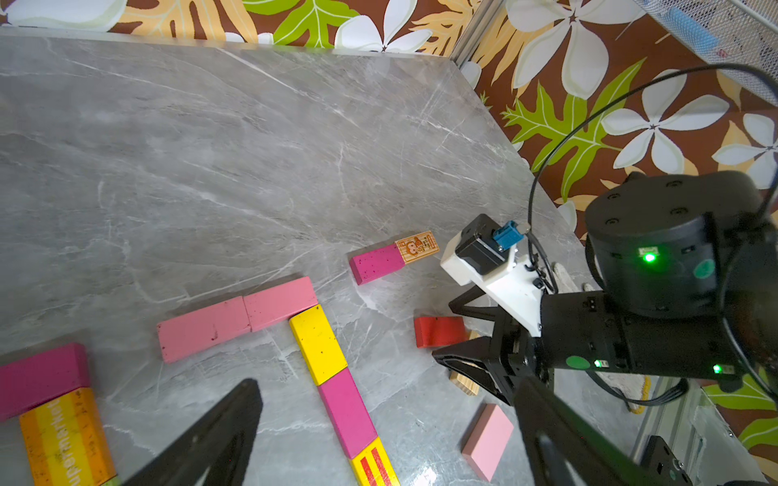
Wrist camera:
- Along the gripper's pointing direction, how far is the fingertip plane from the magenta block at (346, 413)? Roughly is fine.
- 85mm
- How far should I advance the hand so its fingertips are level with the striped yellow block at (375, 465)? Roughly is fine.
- 62mm
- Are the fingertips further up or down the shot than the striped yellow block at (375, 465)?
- Up
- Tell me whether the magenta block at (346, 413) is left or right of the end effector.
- Left
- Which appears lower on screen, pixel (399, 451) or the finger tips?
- Pixel (399, 451)
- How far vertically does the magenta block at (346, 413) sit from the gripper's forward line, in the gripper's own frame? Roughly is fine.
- Down by 143mm
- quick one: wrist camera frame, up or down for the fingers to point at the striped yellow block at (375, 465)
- Down
